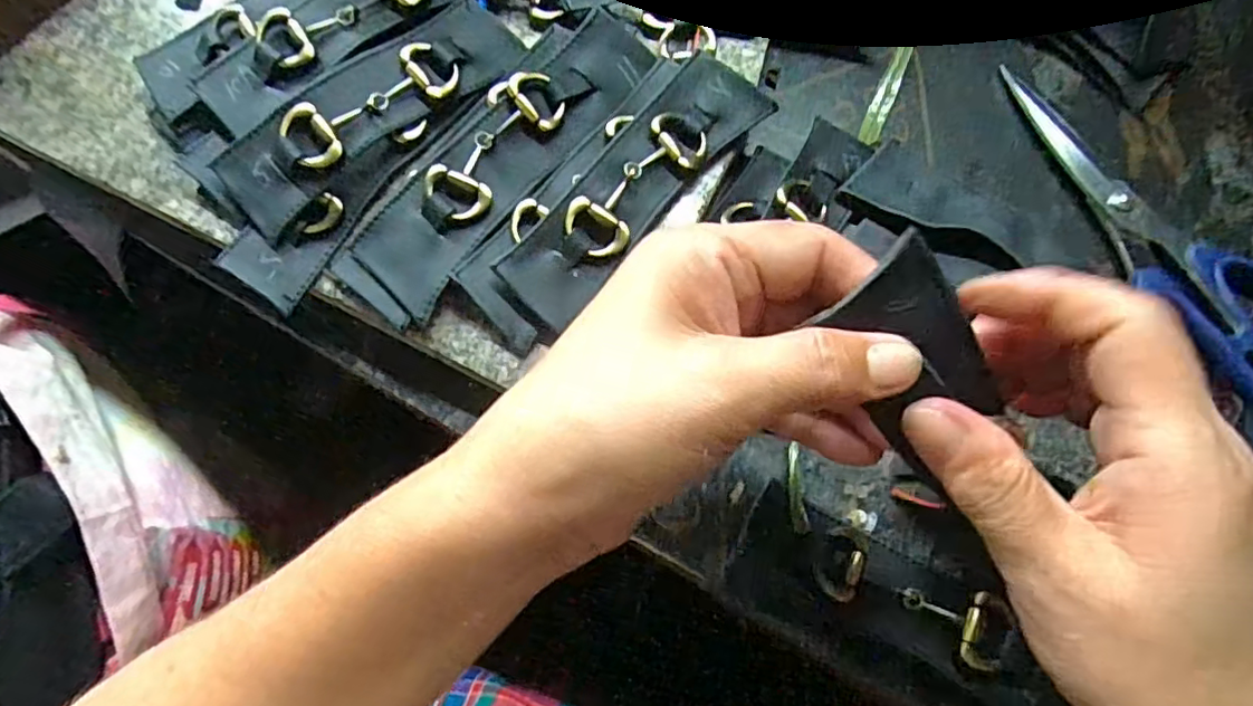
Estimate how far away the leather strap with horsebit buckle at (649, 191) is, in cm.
26.5
